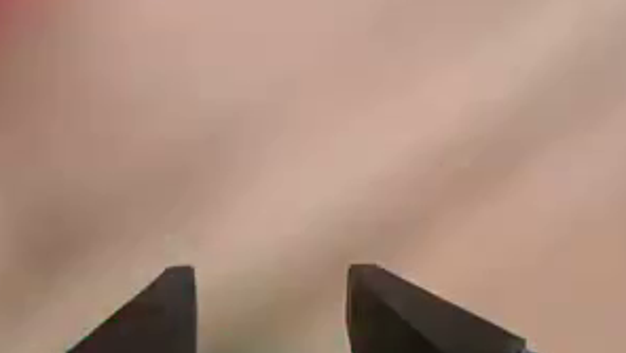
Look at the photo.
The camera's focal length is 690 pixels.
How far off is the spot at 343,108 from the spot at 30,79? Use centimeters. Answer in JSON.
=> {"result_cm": 9.9}
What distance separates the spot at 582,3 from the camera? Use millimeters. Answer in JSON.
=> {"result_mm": 262}
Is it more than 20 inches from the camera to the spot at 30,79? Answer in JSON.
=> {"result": false}
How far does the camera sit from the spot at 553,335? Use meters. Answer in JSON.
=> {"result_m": 0.305}
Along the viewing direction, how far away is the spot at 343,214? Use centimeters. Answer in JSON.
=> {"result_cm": 23.7}
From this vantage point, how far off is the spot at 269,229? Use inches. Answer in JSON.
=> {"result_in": 8.8}
